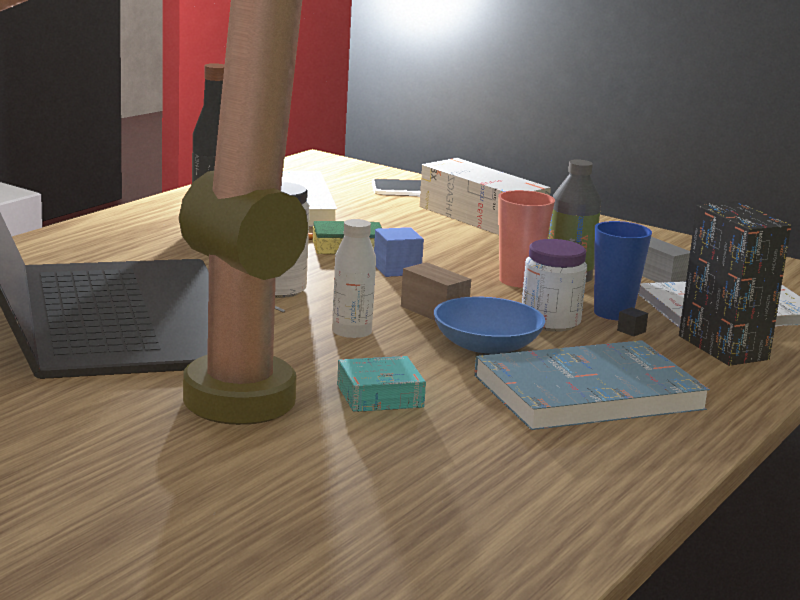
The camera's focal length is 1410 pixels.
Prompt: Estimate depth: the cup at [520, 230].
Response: Approx. 5.8 feet.

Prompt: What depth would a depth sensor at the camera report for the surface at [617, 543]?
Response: Approx. 4.0 feet.

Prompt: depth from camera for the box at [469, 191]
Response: Approx. 6.7 feet.

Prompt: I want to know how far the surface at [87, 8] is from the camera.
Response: Approx. 13.7 feet.

